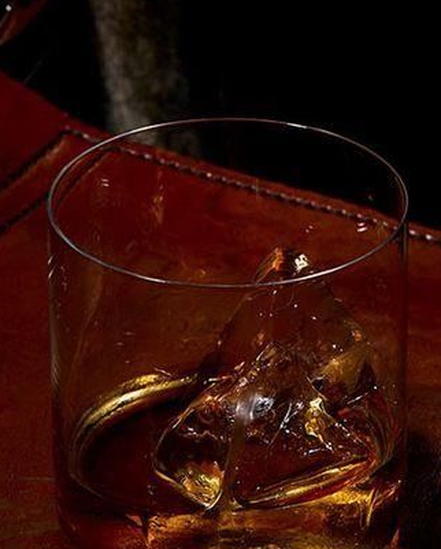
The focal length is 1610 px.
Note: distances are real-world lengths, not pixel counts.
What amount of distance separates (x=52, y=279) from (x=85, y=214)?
0.21ft

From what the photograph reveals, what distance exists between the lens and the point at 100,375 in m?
0.61

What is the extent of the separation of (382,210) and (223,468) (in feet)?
0.42

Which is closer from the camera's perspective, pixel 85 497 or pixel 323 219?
pixel 85 497

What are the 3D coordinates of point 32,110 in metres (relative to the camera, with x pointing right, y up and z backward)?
(-0.09, 0.08, -0.81)

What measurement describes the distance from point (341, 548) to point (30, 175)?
1.00 feet

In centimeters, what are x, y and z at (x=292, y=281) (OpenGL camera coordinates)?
(2, 0, -49)

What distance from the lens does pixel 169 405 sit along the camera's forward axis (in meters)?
0.61

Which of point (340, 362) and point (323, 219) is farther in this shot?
point (323, 219)

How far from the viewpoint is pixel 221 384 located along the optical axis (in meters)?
0.59

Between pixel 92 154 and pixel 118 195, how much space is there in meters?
0.03

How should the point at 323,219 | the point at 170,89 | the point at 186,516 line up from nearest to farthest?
the point at 186,516 < the point at 323,219 < the point at 170,89

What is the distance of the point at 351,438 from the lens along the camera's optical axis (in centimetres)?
57

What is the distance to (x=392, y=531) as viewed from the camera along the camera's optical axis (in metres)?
0.57

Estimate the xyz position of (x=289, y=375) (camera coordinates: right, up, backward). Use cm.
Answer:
(2, -4, -57)

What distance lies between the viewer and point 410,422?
64 centimetres

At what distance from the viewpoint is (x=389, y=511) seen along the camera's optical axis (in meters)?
0.56

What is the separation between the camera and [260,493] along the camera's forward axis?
541 mm

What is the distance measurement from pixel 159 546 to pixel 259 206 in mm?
241

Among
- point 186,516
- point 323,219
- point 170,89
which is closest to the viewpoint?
point 186,516

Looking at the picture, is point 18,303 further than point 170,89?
No

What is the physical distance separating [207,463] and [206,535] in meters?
0.03

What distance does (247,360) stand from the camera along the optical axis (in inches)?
22.9
